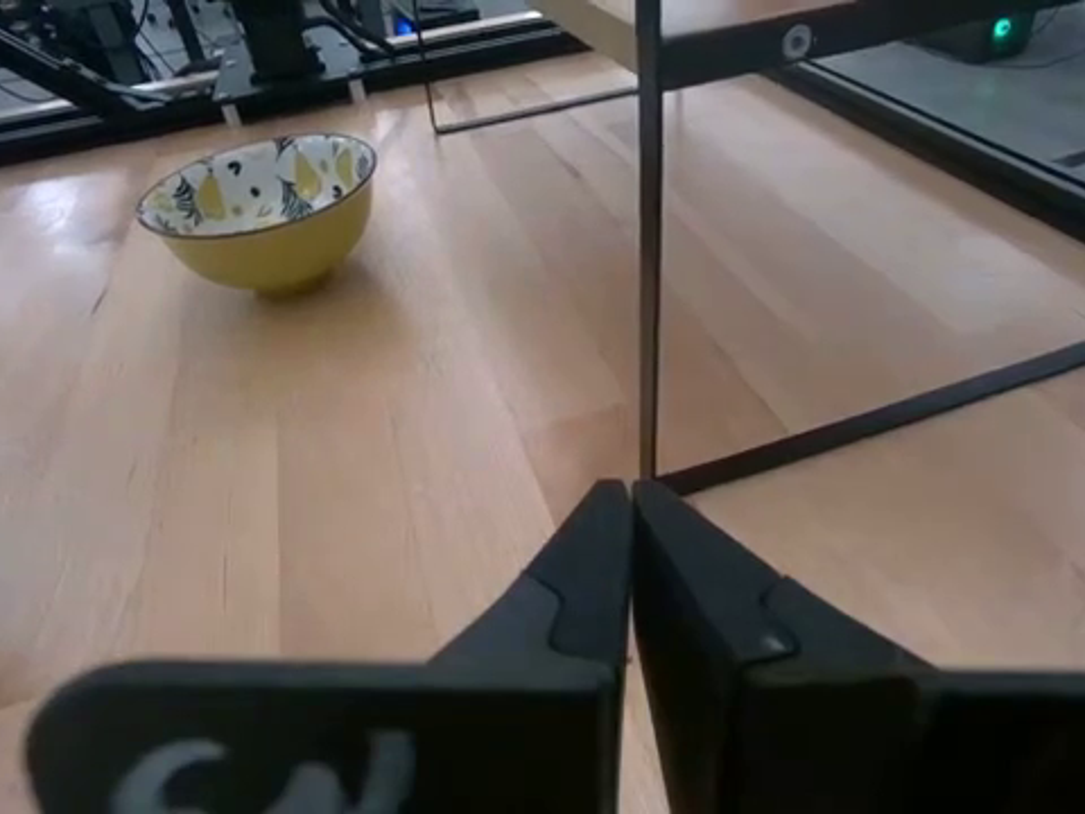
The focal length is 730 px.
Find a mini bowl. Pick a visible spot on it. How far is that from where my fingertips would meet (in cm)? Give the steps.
Where the fingertips would meet: at (634, 533), depth ≈ 10.9 cm
Mini bowl: at (272, 182), depth ≈ 42.0 cm
Forward = object depth − fingertip depth = 42.0 − 10.9 = 31.1 cm
Right of the fingertips ≈ -17.8 cm
Down from the fingertips ≈ -15.0 cm
Distance = √(forward² + right² + down²) = √(31.1² + (-17.8)² + (-15.0)²) = 38.8 cm
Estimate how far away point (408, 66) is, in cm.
65.1
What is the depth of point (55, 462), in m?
0.301
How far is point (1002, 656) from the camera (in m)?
0.196
